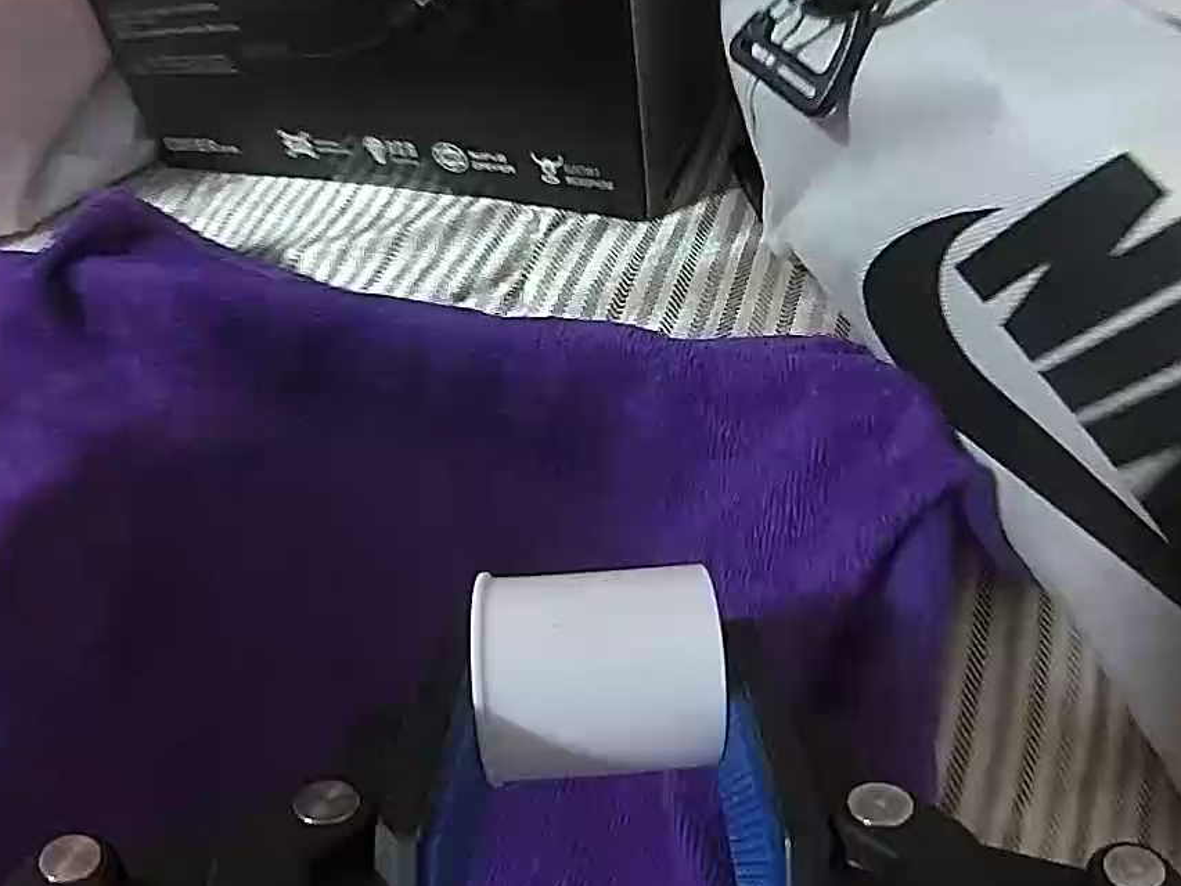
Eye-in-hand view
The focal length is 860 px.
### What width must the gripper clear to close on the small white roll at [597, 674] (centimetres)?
Just about 3cm.

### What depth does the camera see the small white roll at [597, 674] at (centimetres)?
It's roughly 10cm from the lens.

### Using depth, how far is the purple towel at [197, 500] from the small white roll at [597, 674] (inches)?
Roughly 6in.

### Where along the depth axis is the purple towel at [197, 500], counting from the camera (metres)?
It's 0.21m away.

